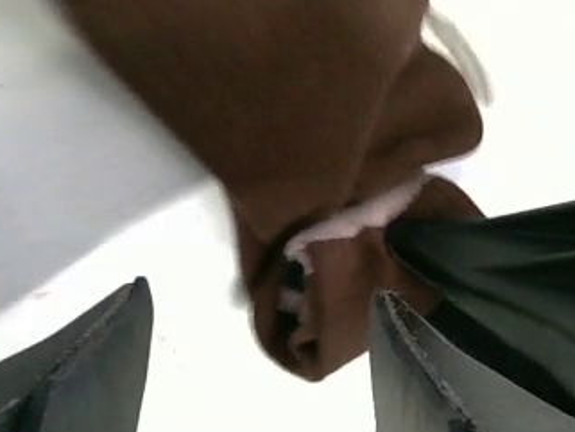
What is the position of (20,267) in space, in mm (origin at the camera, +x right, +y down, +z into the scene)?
(-58, 11, 153)

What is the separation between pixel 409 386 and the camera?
10.0cm

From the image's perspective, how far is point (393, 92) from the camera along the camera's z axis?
0.20m

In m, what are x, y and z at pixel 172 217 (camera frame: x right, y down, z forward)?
(-0.029, 0.000, 0.179)

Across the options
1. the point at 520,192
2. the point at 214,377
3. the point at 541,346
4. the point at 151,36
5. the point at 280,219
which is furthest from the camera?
the point at 520,192

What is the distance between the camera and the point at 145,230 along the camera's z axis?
174 millimetres

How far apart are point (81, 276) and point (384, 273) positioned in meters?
0.09

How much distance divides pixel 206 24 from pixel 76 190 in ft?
0.15

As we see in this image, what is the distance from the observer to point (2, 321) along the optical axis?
0.508 feet

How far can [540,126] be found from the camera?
12.41 inches

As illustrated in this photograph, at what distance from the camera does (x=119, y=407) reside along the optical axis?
0.393 ft

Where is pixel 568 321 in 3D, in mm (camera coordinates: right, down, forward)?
(68, 26, 169)

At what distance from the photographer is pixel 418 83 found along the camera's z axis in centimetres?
20.5

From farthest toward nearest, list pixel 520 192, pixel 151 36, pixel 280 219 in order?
pixel 520 192 > pixel 280 219 > pixel 151 36

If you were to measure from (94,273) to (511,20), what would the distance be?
0.18m

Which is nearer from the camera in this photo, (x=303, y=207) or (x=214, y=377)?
(x=303, y=207)

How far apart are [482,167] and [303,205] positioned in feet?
0.41

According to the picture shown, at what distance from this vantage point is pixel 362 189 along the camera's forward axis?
208mm

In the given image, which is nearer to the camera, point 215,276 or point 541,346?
point 541,346

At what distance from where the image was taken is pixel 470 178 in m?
0.29

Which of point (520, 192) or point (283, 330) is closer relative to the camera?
point (283, 330)

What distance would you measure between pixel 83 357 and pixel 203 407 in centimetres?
12.4

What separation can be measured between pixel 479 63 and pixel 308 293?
0.392ft
